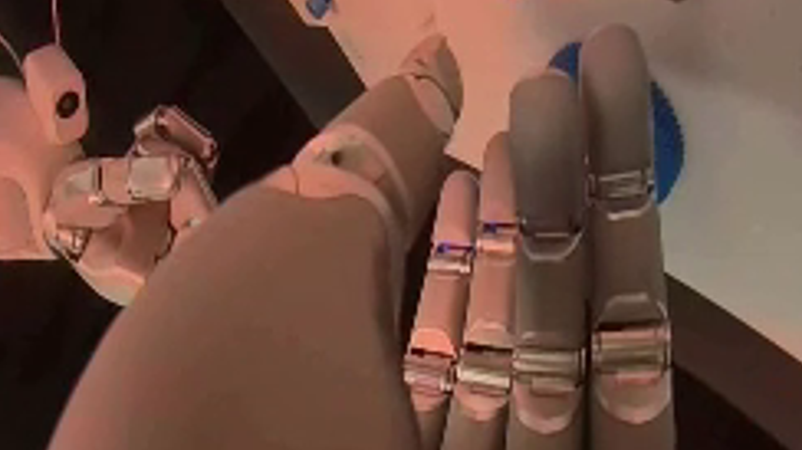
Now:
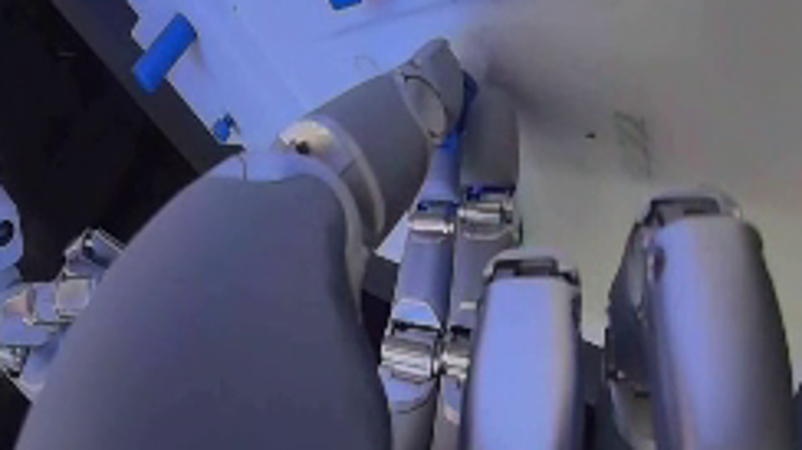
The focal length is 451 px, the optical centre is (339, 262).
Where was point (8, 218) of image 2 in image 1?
[73, 88]
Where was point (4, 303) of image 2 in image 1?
[67, 181]
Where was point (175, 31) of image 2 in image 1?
out of view
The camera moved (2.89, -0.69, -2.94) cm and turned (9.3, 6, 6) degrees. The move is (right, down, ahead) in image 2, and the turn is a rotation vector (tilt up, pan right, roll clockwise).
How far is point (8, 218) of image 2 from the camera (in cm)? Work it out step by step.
Match in image 1: (73, 88)
Lens distortion: too large to triangulate
Estimated depth: about 27.7 cm
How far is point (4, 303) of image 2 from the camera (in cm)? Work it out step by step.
Match in image 1: (67, 181)
Lens distortion: too large to triangulate
Estimated depth: about 27.6 cm
